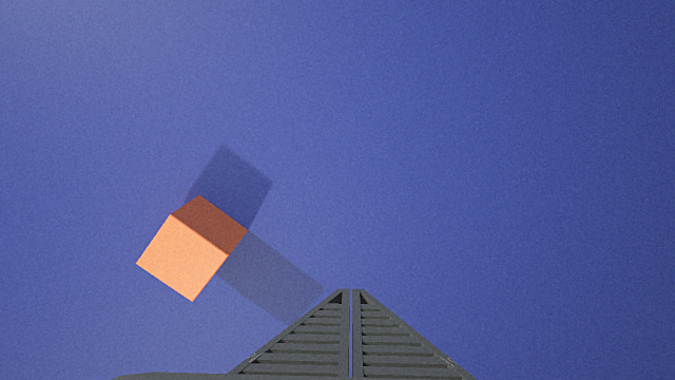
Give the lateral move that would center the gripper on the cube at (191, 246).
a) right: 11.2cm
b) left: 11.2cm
b) left: 11.2cm

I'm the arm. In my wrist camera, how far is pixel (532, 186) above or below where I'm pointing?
up: 0.1cm

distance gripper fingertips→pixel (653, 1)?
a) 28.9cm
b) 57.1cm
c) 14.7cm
a) 28.9cm

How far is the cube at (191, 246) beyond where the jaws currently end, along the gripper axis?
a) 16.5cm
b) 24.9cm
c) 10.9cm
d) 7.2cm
c) 10.9cm

